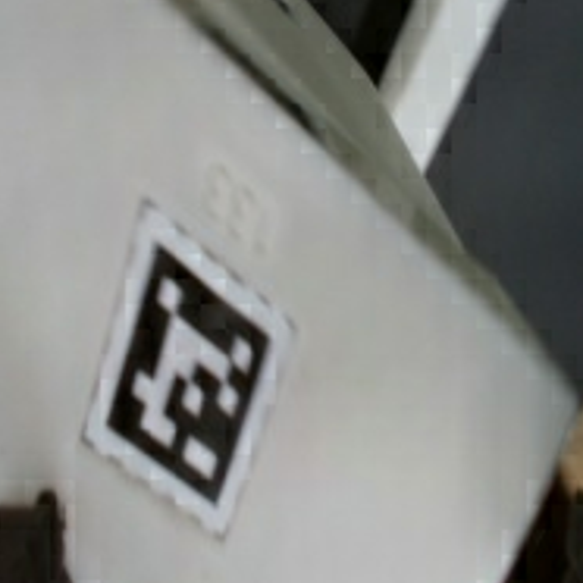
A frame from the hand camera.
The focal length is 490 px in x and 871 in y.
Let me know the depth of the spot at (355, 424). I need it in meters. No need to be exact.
0.08 m.
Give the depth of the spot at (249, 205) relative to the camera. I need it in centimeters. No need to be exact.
7 cm.
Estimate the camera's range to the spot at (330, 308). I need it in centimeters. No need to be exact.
8 cm.
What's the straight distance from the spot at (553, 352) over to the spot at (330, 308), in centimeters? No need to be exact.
25 cm.
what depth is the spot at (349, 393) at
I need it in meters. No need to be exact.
0.08 m.
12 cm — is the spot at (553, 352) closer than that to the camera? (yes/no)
No.
